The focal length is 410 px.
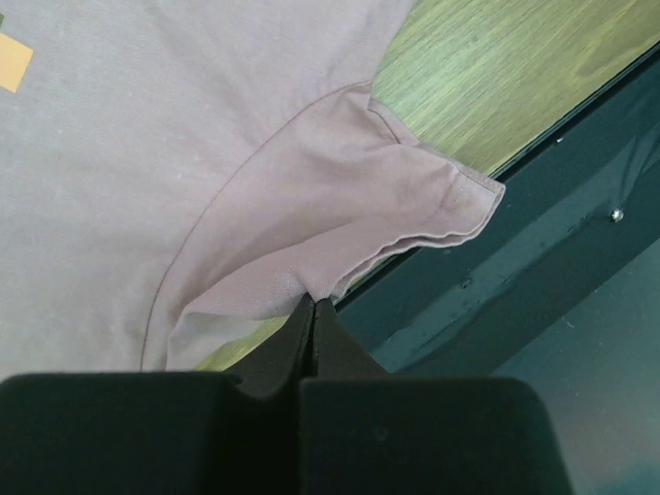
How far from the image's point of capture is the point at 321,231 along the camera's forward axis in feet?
0.765

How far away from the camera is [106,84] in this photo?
0.614ft

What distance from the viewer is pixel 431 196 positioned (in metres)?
0.224

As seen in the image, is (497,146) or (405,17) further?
(497,146)

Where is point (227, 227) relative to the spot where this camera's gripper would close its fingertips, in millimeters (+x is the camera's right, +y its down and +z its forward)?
(-52, -33, 73)

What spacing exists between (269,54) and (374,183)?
0.086 metres

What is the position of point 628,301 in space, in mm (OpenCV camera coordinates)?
(236, 39, 319)

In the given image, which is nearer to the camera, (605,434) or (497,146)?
(497,146)

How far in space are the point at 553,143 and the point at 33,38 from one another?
28.8 centimetres

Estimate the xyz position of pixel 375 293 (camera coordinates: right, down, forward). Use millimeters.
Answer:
(28, 26, 262)

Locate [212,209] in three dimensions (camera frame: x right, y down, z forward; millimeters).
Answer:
(-65, -23, 218)

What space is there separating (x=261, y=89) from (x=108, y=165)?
0.278 ft

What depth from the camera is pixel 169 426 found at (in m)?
0.031

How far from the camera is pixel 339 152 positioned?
0.219m

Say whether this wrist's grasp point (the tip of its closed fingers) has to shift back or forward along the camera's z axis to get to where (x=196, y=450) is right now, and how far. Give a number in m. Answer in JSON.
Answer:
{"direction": "back", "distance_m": 0.117}

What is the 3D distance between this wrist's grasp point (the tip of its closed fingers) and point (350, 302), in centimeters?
11.2

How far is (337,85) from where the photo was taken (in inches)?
8.39

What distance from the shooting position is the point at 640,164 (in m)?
0.280

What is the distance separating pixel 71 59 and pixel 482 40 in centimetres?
21.0

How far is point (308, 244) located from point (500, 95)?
0.146 meters

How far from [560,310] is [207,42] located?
0.972 feet

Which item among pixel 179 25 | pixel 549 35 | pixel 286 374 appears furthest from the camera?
pixel 549 35

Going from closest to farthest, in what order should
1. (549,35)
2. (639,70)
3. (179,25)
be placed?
(179,25) → (549,35) → (639,70)

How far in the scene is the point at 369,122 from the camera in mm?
219

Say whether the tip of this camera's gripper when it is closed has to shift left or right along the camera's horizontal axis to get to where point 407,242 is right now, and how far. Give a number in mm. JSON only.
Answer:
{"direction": "right", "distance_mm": 46}

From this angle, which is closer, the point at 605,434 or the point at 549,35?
the point at 549,35

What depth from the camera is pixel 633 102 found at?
0.868 feet
